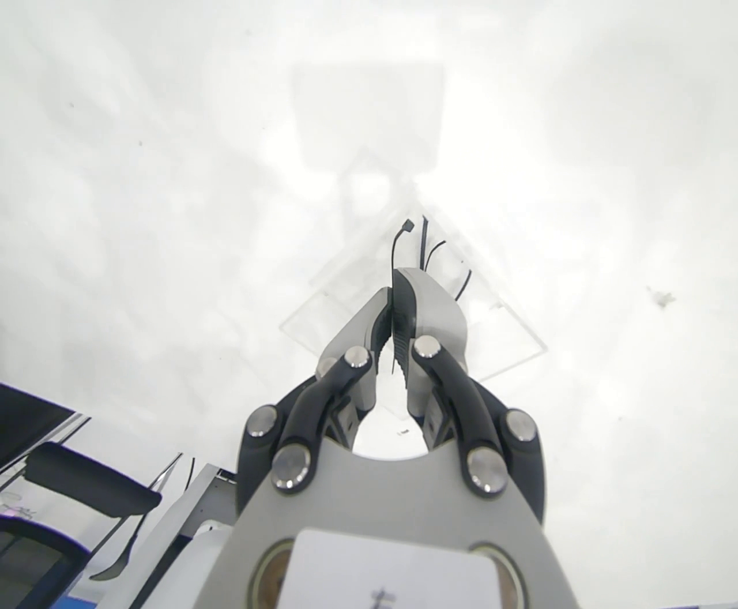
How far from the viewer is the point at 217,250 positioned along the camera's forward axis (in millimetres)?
159

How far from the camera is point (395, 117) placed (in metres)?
0.116

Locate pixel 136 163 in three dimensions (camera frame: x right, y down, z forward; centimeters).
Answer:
(-13.6, -6.5, 13.8)

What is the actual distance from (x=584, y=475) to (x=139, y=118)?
40.7cm

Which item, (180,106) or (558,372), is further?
(558,372)

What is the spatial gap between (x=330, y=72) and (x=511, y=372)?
204mm

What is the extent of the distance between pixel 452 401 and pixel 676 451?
268 mm

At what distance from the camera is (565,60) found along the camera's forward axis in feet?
0.331

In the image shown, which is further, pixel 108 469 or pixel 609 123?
pixel 108 469

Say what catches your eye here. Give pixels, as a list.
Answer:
- zip tie (408,226)
- clear tray (507,340)

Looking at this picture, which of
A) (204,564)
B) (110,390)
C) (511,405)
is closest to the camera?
(511,405)

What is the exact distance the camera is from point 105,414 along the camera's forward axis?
0.265 m

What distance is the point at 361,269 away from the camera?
15.6 cm

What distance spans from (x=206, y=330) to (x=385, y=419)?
0.162m

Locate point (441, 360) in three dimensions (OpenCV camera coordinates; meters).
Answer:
(0.016, 0.024, 0.081)

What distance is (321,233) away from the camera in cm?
14.7

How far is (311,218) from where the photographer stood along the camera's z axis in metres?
0.143

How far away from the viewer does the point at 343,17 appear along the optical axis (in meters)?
0.102
